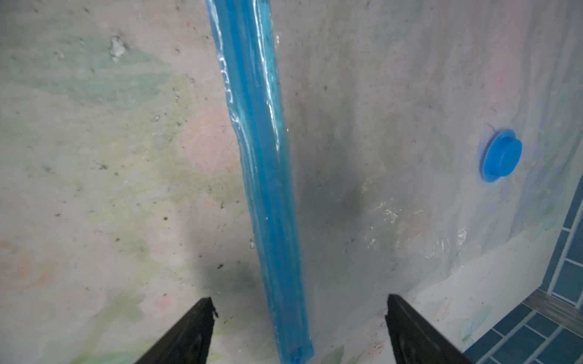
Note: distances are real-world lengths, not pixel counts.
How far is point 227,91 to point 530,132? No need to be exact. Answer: Approximately 34cm.
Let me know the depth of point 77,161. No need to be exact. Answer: 9cm from the camera.
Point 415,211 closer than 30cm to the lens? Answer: Yes.
